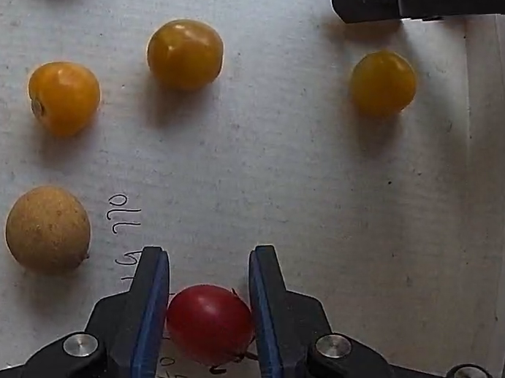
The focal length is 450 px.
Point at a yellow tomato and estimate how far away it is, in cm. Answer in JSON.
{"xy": [65, 91], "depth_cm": 12.2}
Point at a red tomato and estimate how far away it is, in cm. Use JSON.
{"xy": [211, 325], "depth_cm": 10.7}
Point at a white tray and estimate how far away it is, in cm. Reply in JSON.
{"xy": [406, 223], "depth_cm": 14.0}
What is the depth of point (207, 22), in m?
0.151
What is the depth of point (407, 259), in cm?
13.7
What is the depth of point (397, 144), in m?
0.146
